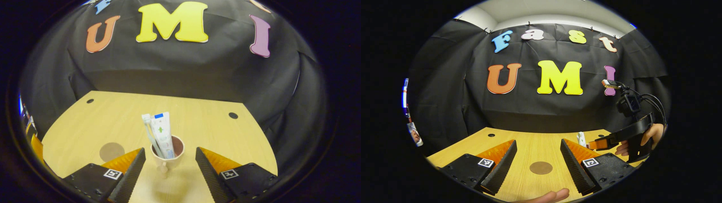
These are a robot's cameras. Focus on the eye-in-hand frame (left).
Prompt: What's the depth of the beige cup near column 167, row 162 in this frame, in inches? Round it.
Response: 7 in

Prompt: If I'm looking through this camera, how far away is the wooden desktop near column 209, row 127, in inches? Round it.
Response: 16 in

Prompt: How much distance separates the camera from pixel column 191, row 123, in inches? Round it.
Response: 17 in

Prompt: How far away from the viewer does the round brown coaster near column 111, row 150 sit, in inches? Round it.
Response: 10 in

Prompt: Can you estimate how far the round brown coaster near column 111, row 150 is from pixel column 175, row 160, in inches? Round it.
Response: 9 in

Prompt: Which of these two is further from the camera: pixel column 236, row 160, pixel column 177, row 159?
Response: Pixel column 236, row 160

